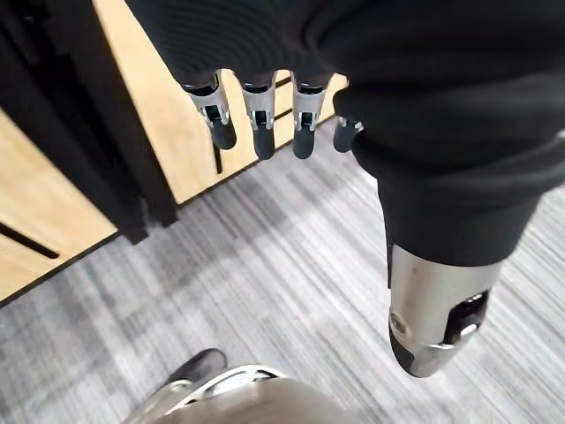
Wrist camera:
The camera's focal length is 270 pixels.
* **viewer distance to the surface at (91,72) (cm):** 31.2
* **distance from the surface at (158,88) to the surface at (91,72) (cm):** 7.9
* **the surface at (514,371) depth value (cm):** 60.0
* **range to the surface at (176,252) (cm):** 62.9
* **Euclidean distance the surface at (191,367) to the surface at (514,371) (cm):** 70.6
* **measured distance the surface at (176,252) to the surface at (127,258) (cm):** 10.5
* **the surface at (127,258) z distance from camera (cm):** 61.0
